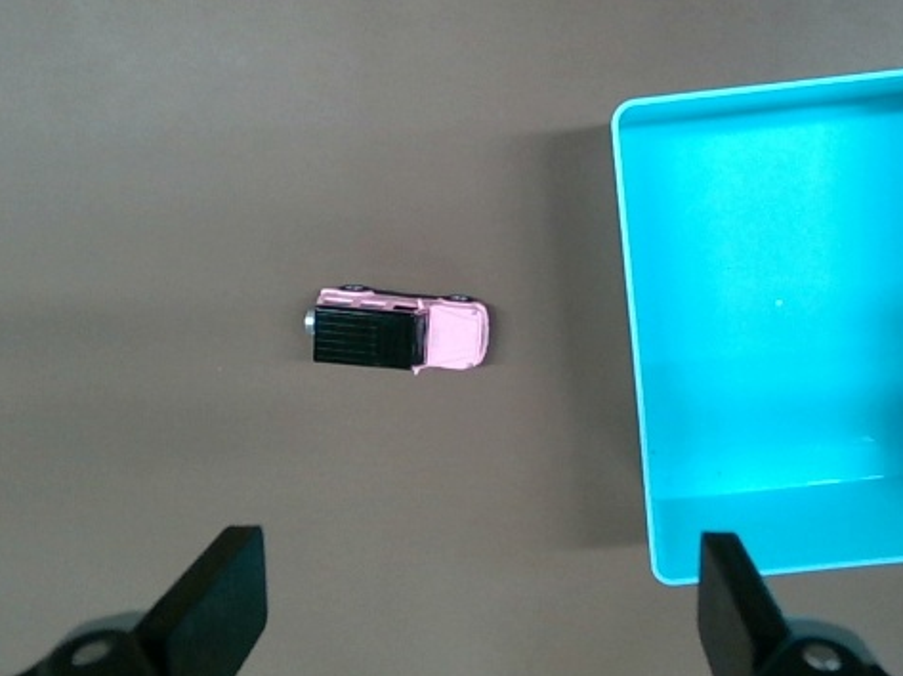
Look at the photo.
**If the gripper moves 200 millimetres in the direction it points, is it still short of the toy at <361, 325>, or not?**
Yes.

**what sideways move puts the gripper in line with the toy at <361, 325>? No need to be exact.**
109 millimetres to the left.

